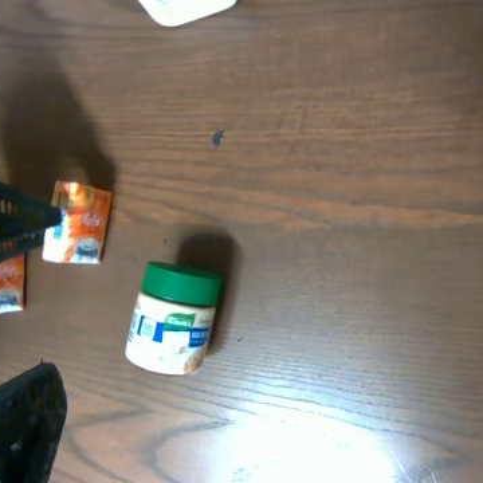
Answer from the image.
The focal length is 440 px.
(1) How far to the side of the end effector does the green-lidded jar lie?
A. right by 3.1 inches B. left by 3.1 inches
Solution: B
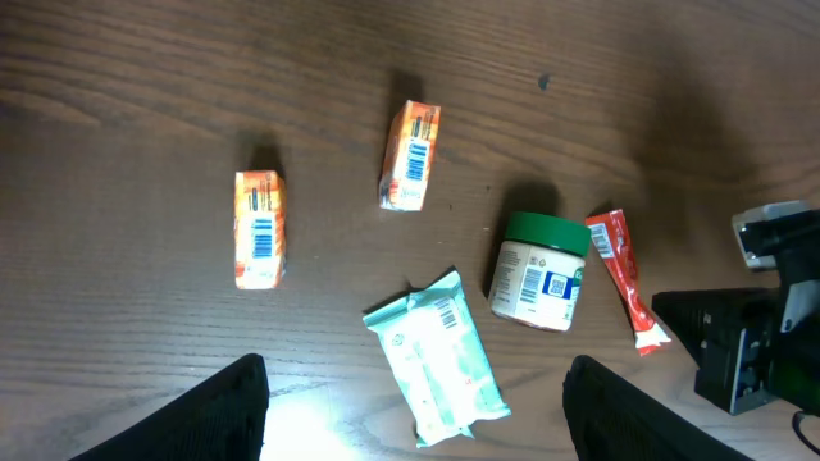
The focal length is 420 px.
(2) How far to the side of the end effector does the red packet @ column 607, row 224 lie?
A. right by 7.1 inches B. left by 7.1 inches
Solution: A
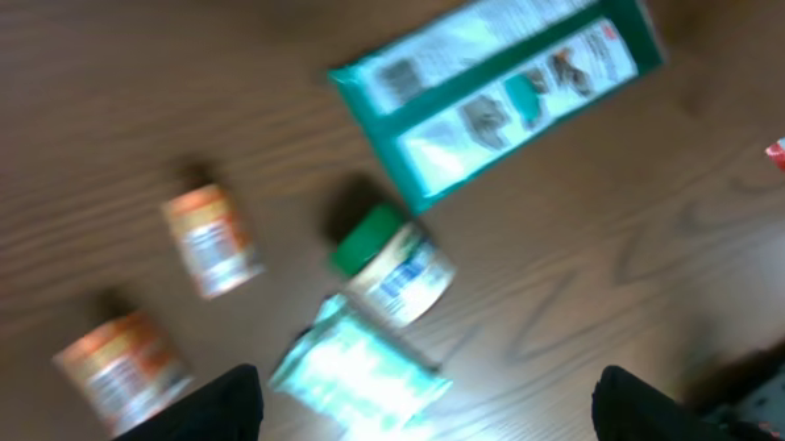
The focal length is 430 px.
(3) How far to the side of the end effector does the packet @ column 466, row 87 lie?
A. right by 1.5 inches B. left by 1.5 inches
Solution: A
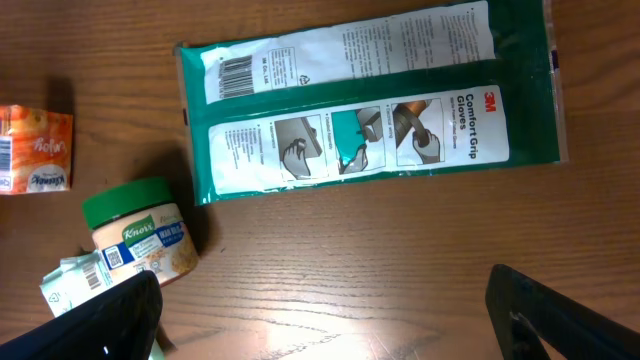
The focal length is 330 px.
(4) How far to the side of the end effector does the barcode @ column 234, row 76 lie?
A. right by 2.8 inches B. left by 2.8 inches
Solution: B
